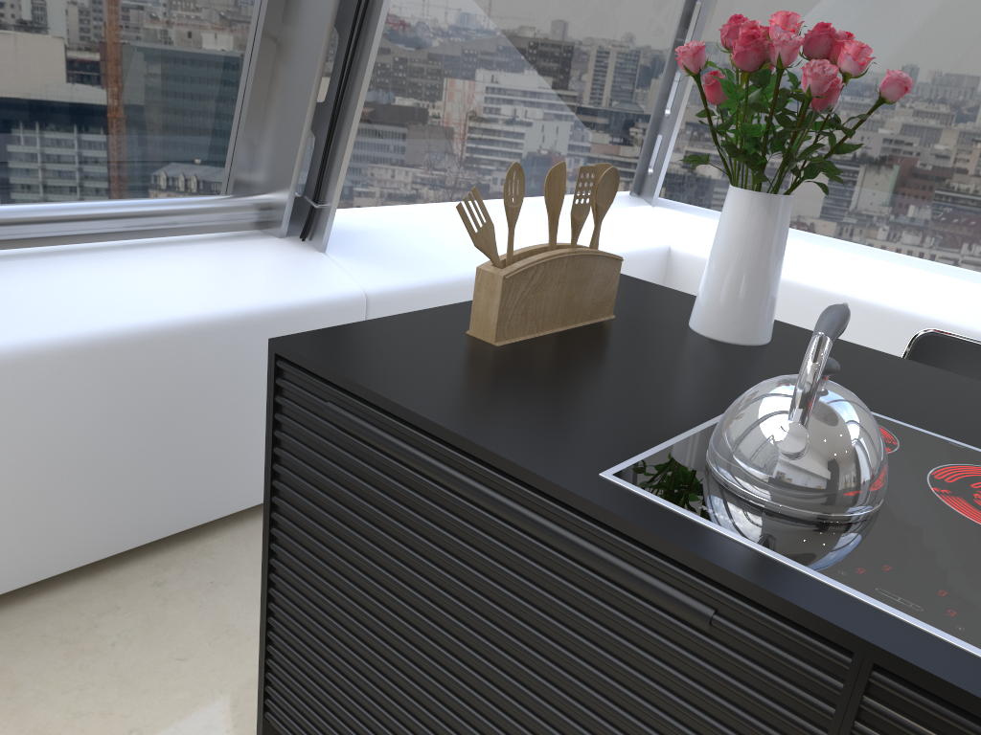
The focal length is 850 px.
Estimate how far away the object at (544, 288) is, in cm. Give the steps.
Endpoints: (472, 306), (620, 270)
Physical size ≈ 28.2 cm
Apparent size = sqrt((620 - 472)^2 + (306 - 270)^2) = 152 px
Depth = focal length * physical size / apparent size = 850 * 28.2 / 152 = 157.7 cm
